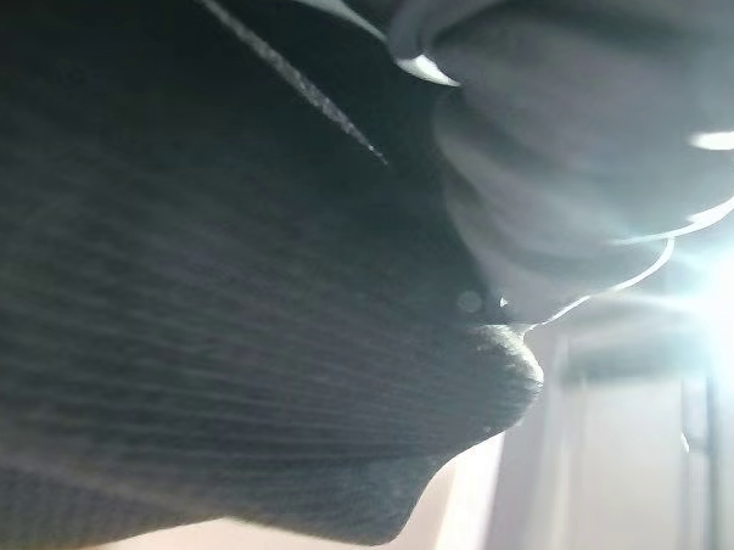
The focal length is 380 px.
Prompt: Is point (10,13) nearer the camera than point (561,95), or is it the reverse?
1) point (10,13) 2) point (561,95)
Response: 1

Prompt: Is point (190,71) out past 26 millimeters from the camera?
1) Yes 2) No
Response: 1

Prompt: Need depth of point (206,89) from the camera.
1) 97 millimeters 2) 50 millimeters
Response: 2

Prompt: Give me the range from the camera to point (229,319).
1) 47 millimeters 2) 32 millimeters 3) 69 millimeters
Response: 1

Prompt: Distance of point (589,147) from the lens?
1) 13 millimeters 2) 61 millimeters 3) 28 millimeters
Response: 2

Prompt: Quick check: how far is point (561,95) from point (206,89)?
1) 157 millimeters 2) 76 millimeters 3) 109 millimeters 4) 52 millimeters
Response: 4

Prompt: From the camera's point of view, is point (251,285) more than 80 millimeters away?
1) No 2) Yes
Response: 1

